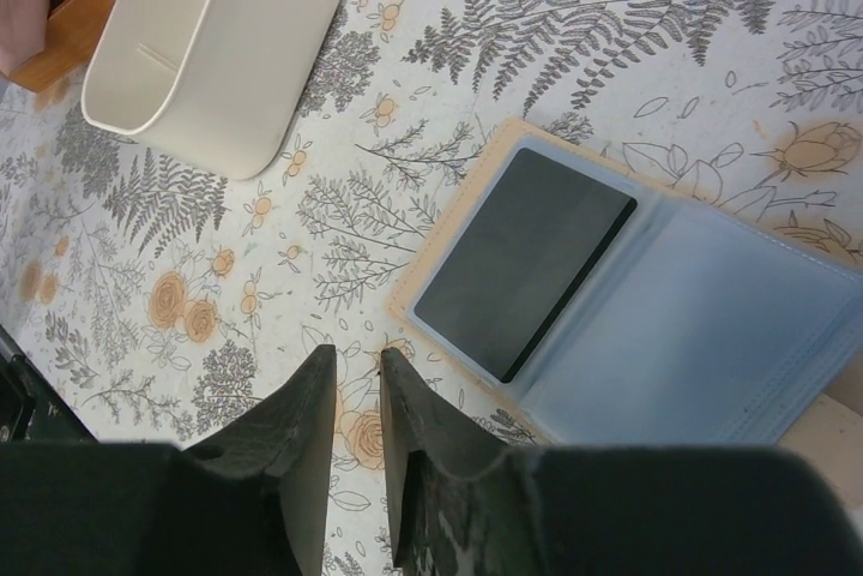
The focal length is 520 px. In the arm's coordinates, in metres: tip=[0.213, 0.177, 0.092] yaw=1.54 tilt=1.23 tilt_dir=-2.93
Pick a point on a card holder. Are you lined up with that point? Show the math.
Card holder: pixel (686, 325)
Going straight down, the gripper lands at: (477, 383)
Offset right in the image ≈ 0.079 m
Offset up in the image ≈ 0.012 m
Image right, in the arm's axes = (cos(yaw), sin(yaw)) = (cos(1.54), sin(1.54)) = (0.031, 1.000)
Image up, in the arm's axes = (-sin(yaw), cos(yaw)) = (-1.000, 0.031)
Move = offset right × image right + offset up × image up = 0.079 × (0.031, 1.000) + 0.012 × (-1.000, 0.031) = (-0.010, 0.079) m
Goal = tip + move = (0.213, 0.177) + (-0.010, 0.079) = (0.203, 0.256) m
Length of the move = √((-0.010)² + 0.079²) = 0.080 m
Lined up (within 0.02 m)? 0.080 ≥ 0.02, so no
